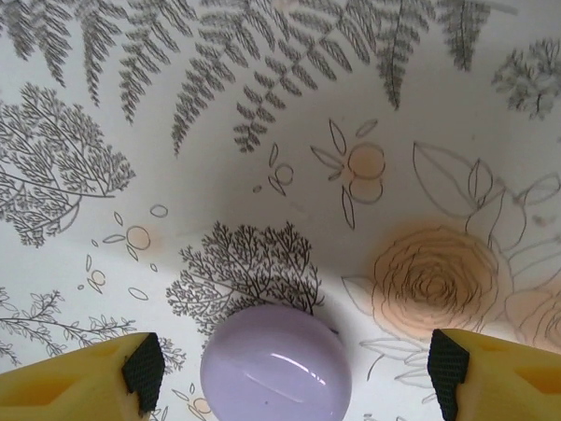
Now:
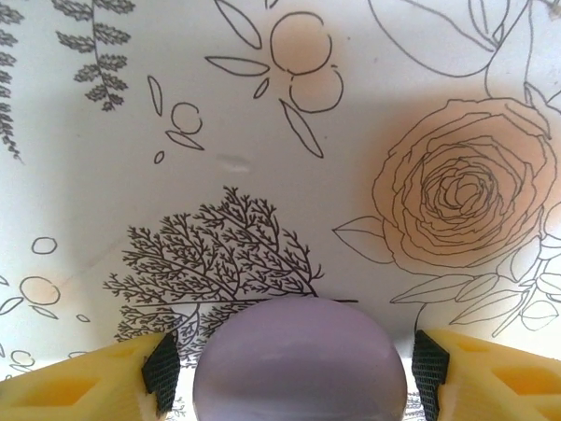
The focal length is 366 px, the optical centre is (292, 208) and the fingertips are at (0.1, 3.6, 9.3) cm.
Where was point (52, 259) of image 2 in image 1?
[159, 221]
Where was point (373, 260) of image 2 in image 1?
[359, 309]
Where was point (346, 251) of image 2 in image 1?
[344, 295]
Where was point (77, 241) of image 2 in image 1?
[180, 216]
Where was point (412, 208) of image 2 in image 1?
[396, 284]
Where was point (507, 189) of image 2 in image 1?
[461, 297]
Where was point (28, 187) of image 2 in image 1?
[171, 173]
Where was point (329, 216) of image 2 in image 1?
[343, 267]
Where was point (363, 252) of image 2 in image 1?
[355, 300]
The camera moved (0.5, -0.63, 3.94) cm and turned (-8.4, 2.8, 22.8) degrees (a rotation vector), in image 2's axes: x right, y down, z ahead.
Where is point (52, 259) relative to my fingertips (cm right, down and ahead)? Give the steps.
Match in image 1: (159, 221)
Lens distortion: small
With the camera's turn undone = (159, 221) rotated by (8.4, -2.8, -22.8) degrees = (145, 223)
Parallax in x = 145 − 52 = 93 px
Pixels from centre = 145 − 292 = -147 px
Depth = (focal length × move right − pixels from centre × move ahead) ÷ parallax = (366 × 0.5 − (-147) × 3.94) ÷ 93 = (183 − (-579.18)) ÷ 93 = 762.18 ÷ 93 = 8.2 cm
Right of the camera = (x − centre x) × depth ÷ focal length = (52 − 292) × 8.2 ÷ 366 = -5.4 cm
Down from the camera = (y − centre y) × depth ÷ focal length = (259 − 208) × 8.2 ÷ 366 = 1.1 cm
From the fingertips = (right, down, depth) − fingertips = (-5.4, 1.1, 8.2) − (0.1, 3.6, 9.3) = (-5.5, -2.5, -1.1) cm
If I closed now, would that point be between the fingertips? no
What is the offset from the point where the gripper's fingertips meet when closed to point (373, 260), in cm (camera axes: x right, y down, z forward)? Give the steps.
Match in image 1: (359, 309)
Lens distortion: small
With the camera's turn undone = (359, 309) rotated by (8.4, -2.8, -22.8) degrees = (362, 225)
Parallax in y = 225 − 260 = -35 px
Pixels from centre = 225 − 208 = 17 px
Depth = (focal length × move down − pixels from centre × move ahead) ÷ parallax = (366 × (-0.63) − 17 × 3.94) ÷ (-35) = (-230.58 − 66.98) ÷ (-35) = -297.56 ÷ (-35) = 8.5 cm
Right of the camera = (x − centre x) × depth ÷ focal length = (373 − 292) × 8.5 ÷ 366 = 1.9 cm
Down from the camera = (y − centre y) × depth ÷ focal length = (260 − 208) × 8.5 ÷ 366 = 1.2 cm
From the fingertips = (right, down, depth) − fingertips = (1.9, 1.2, 8.5) − (0.1, 3.6, 9.3) = (1.8, -2.4, -0.8) cm
If I closed now, would that point be between the fingertips? no
